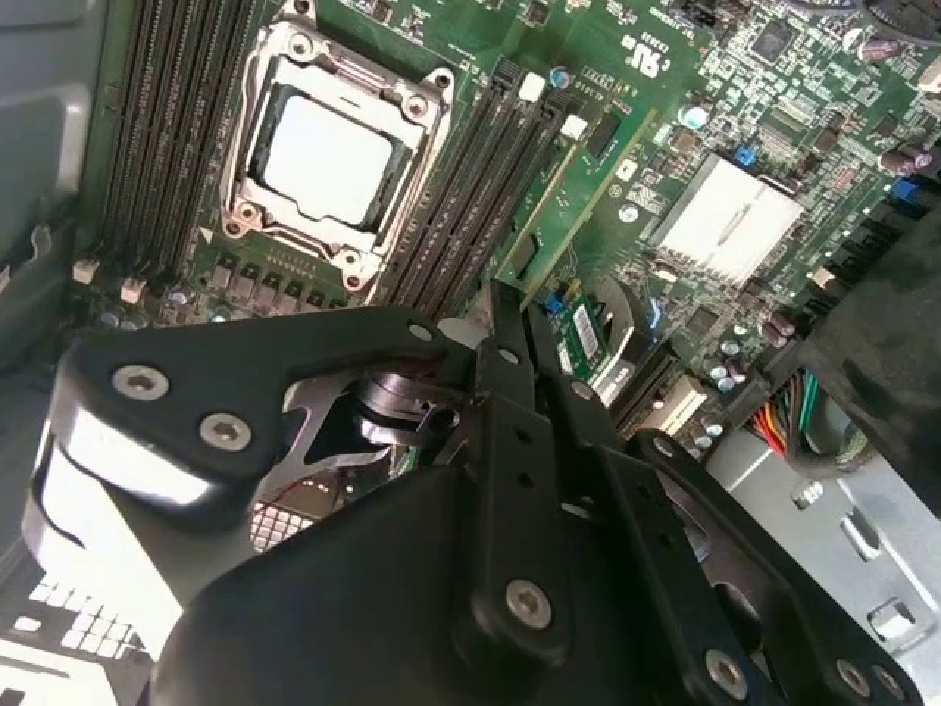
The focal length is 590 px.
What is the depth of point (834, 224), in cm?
24.9
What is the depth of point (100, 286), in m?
0.255
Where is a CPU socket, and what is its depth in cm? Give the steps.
Position in the image: (338, 138)
Endpoints: (240, 110), (423, 190)
Apparent span = sqrt((423 - 240)^2 + (190 - 110)^2) = 200 px
Actual span ≈ 7.7 cm
Depth = focal length * actual span / apparent span = 590 * 7.7 / 200 = 22.7 cm
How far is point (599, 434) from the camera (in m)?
0.117
